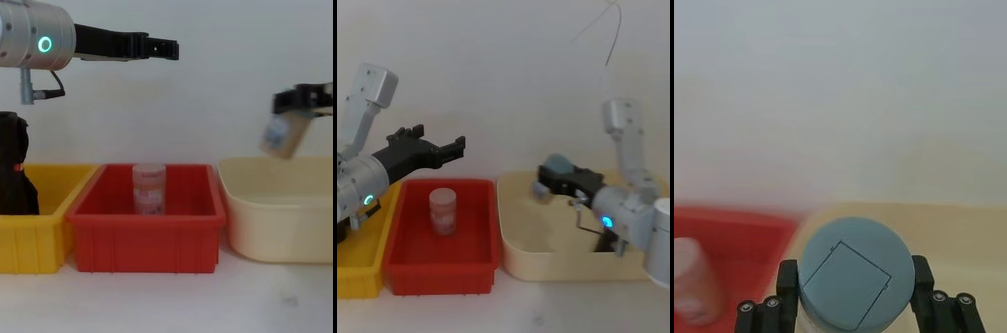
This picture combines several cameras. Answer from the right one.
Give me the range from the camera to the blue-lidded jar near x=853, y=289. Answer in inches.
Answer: Roughly 6.0 in from the viewpoint.
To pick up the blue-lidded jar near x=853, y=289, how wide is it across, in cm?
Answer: Best guess: 5.0 cm.
